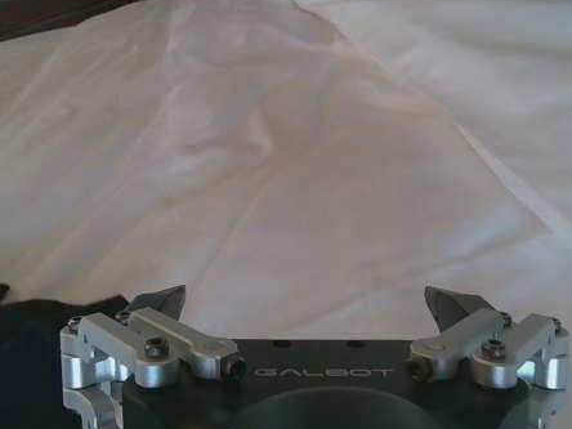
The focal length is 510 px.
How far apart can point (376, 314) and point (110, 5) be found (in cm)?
289.1

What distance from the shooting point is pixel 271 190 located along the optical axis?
397mm

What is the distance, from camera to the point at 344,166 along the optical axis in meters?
0.400

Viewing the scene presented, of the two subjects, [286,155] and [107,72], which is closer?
[286,155]

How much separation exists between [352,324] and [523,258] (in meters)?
0.107

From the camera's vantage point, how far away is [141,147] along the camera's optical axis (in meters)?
0.560

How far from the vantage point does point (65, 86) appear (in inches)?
32.90

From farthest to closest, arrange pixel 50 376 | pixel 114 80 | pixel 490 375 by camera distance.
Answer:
pixel 114 80 → pixel 50 376 → pixel 490 375

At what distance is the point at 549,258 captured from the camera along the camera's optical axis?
0.947 ft

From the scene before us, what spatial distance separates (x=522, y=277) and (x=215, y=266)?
195 mm

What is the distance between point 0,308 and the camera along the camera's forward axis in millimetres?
361

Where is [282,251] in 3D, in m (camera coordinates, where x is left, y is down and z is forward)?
(0.002, 0.025, 0.343)

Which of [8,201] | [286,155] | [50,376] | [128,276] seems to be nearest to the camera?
[50,376]

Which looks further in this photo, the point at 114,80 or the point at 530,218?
the point at 114,80

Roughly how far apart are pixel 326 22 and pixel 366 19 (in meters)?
0.229

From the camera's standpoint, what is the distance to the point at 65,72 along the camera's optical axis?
2.984 feet

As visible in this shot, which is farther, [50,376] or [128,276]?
[128,276]

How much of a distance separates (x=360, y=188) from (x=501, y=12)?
0.626ft

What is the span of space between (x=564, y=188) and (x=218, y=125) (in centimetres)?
36.4

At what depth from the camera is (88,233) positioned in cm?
44.6

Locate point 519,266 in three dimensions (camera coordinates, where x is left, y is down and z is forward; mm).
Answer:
(-133, 29, 291)

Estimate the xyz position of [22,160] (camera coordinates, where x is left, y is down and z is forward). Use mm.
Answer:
(321, -66, 607)

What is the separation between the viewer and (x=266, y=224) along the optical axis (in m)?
0.369
